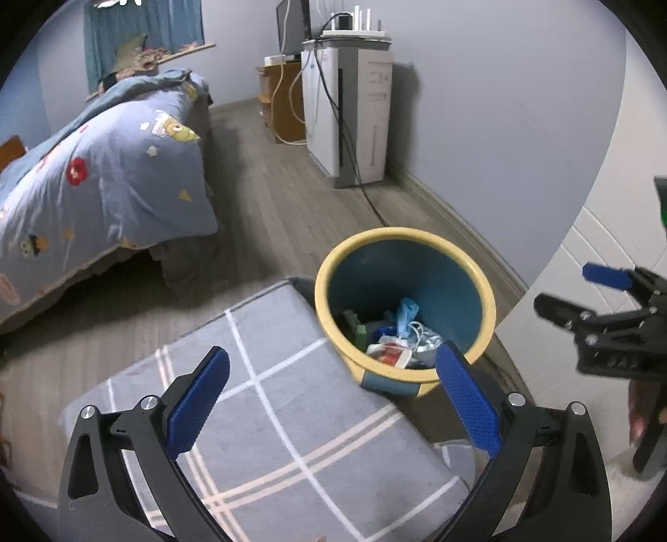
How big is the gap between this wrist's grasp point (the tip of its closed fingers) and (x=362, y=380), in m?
0.165

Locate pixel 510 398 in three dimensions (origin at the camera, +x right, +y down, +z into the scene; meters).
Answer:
(0.058, 0.040, 0.063)

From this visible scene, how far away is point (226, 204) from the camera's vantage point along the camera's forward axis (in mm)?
955

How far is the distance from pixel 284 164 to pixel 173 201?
779mm

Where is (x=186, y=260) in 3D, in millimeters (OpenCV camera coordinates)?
(-432, -44, 665)

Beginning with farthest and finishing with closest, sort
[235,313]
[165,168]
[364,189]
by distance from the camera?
[364,189]
[165,168]
[235,313]

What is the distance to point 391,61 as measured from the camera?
0.649 metres

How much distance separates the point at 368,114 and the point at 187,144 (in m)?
0.638

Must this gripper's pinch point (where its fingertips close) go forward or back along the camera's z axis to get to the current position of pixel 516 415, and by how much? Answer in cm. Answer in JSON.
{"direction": "back", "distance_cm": 7.5}

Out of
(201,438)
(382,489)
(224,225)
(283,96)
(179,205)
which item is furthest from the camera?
(283,96)

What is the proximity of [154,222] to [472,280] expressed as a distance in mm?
668

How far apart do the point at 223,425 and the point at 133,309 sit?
24.54 inches

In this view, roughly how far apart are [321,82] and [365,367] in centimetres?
91.7

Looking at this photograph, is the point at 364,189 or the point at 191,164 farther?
the point at 364,189

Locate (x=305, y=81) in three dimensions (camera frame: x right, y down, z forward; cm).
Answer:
(-12.2, -83.1, 86.5)

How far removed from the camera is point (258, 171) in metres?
1.129

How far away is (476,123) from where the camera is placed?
547 mm

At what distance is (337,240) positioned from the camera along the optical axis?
2.622ft

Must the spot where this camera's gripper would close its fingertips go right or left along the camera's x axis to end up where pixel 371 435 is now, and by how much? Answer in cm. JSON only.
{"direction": "right", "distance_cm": 4.2}

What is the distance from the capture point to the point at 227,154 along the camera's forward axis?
1.319 metres

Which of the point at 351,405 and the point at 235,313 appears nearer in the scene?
the point at 351,405

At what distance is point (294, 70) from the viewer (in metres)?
1.048

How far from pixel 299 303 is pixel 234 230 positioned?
59.6 cm

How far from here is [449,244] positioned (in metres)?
0.397

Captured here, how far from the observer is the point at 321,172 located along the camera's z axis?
43.25 inches

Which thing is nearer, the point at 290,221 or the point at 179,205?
the point at 179,205

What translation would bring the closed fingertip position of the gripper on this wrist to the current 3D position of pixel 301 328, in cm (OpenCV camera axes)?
(-4.4, 3.6, 20.7)
